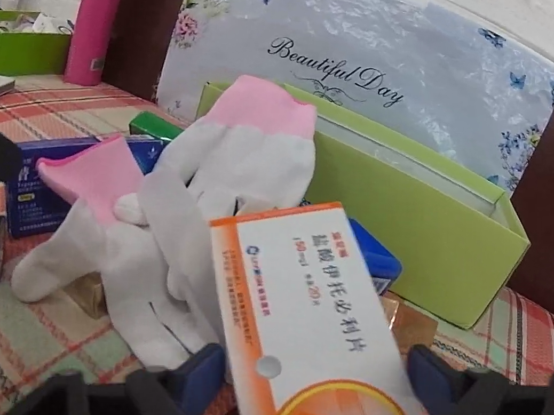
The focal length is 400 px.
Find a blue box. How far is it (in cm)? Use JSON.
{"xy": [33, 207], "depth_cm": 19.5}
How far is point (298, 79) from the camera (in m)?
0.436
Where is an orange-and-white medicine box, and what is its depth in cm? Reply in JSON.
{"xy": [320, 381], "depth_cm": 12.7}
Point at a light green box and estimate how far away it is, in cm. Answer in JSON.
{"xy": [457, 237], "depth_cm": 26.7}
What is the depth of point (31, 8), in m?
0.584
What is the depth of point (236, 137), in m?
0.245
